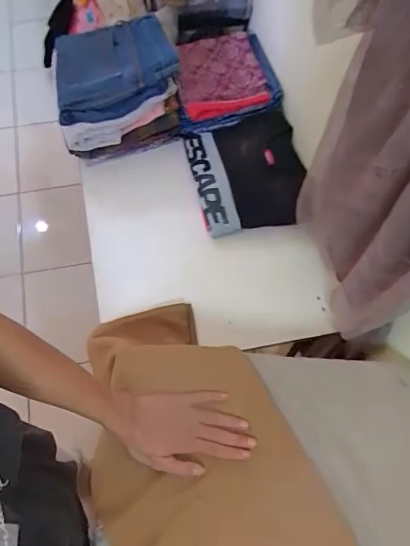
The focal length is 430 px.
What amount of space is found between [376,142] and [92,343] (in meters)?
0.576

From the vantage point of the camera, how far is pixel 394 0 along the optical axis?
532mm

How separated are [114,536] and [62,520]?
112mm

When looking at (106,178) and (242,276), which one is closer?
(242,276)

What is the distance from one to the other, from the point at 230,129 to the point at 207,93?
4.56 inches

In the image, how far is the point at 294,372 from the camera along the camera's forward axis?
0.686 metres

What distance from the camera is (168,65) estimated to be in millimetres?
935

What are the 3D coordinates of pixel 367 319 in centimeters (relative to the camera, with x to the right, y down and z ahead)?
(27.9, 8.0, 75.7)

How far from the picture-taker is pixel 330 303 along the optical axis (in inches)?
34.07

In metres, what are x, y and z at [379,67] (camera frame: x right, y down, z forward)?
(0.236, -0.279, 0.599)

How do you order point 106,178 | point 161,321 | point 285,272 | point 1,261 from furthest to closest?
point 1,261
point 106,178
point 285,272
point 161,321

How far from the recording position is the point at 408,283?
0.640 metres

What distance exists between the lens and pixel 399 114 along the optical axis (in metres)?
0.588

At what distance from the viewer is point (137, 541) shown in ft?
1.861

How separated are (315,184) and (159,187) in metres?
0.358

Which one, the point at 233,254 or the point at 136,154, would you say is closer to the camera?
the point at 233,254

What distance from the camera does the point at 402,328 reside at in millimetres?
683

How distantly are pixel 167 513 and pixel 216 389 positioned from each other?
18.3 centimetres

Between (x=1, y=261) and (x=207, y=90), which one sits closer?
(x=207, y=90)

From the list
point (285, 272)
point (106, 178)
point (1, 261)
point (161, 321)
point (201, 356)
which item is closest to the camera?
point (201, 356)

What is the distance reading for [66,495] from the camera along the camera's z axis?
51.7cm

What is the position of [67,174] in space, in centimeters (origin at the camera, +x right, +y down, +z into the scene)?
(-65.8, -46.7, 200.7)

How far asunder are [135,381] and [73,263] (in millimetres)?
1196
